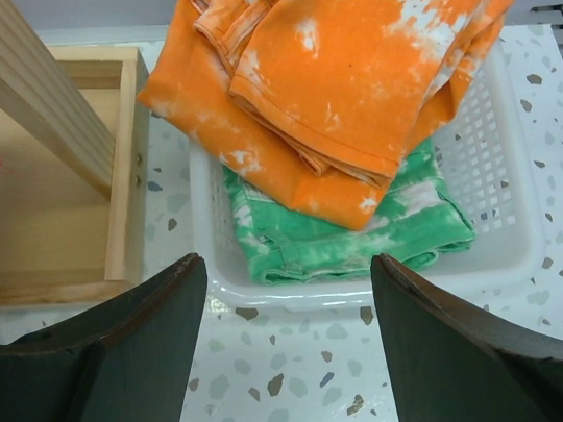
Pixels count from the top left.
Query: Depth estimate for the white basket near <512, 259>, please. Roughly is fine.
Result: 309 mm
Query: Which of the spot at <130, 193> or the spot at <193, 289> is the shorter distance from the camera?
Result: the spot at <193, 289>
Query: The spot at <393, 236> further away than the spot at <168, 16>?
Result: no
